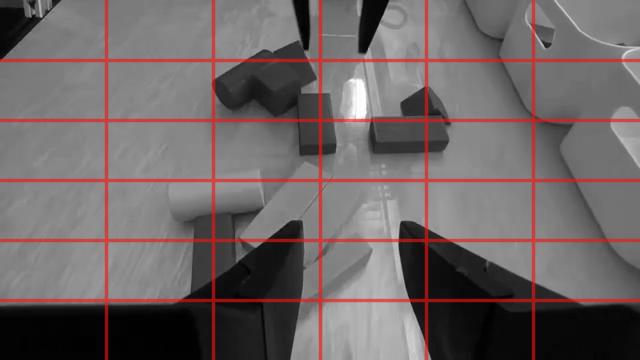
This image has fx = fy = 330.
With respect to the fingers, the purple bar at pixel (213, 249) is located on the left.
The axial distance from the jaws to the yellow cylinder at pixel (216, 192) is 10.1 centimetres.
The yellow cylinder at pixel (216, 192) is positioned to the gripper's left.
